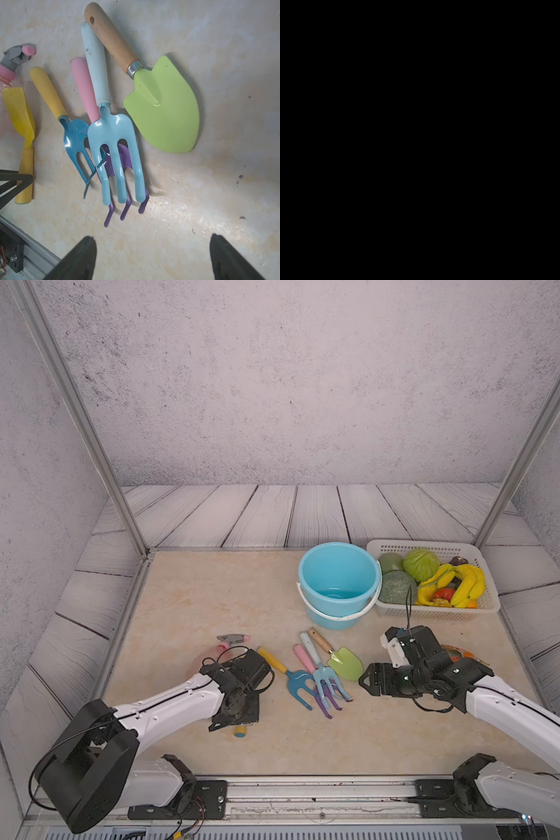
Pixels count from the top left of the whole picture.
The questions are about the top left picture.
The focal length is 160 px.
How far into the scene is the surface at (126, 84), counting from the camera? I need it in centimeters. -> It's about 20.3 centimeters away.
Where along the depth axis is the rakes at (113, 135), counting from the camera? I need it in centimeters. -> Its depth is about 19.7 centimeters.
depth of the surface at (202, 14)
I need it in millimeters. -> Roughly 154 millimeters.
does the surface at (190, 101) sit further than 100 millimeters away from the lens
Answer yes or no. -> yes
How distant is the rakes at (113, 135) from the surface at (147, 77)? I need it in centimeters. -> About 7.4 centimeters.
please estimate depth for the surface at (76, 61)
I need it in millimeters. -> It's roughly 219 millimeters from the lens.
